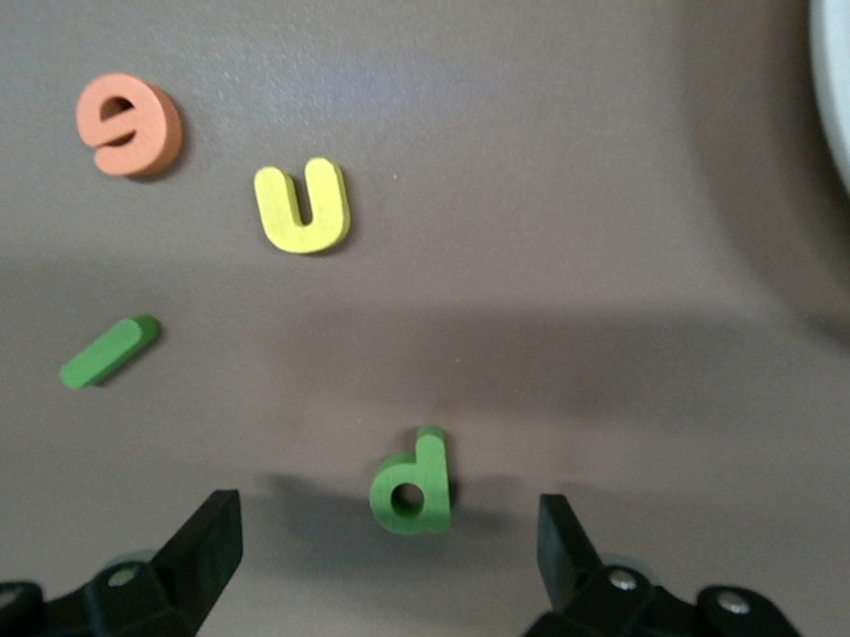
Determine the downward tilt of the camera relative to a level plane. 78°.
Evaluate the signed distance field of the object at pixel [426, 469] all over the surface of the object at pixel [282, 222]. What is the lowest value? 5.9 cm.
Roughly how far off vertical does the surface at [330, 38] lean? 90°.
